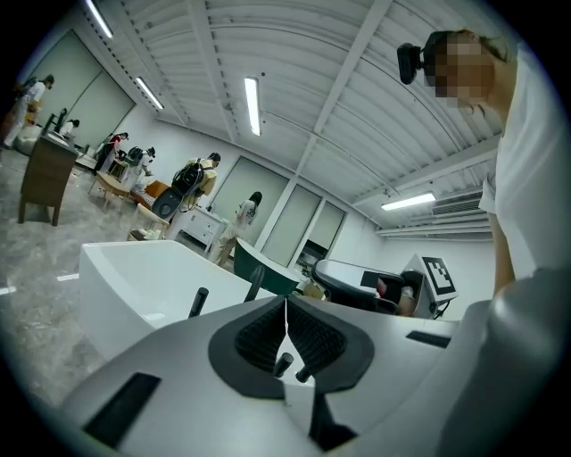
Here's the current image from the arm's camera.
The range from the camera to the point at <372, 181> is 2.43 meters.
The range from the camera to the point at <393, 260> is 3.06 meters.
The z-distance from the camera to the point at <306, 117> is 1.83 meters.
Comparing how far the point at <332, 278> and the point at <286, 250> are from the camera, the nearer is the point at <332, 278>.
